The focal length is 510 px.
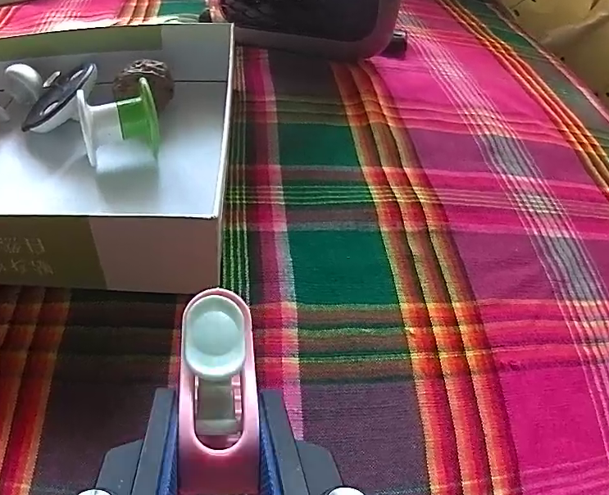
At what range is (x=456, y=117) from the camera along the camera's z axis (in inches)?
10.59

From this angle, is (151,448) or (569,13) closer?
(151,448)

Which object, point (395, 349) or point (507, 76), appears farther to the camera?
point (507, 76)

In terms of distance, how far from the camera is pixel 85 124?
18.0 centimetres

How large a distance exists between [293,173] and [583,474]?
16.3 cm

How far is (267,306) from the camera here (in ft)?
0.54

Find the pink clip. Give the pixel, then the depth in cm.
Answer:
[214,384], 10.9 cm

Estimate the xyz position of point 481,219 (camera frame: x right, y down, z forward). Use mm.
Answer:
(77, -13, 209)

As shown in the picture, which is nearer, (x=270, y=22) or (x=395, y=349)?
(x=395, y=349)

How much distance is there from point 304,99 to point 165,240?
0.479ft

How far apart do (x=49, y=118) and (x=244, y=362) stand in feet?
0.52

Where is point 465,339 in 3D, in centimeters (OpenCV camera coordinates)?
(5.6, 3.0, 16.5)

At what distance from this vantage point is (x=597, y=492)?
129mm

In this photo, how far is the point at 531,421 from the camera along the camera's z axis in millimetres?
146

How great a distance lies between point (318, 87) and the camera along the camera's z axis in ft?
0.89

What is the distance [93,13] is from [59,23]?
0.101ft

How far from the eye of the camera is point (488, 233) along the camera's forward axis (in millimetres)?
204

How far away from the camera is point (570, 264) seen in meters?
0.20
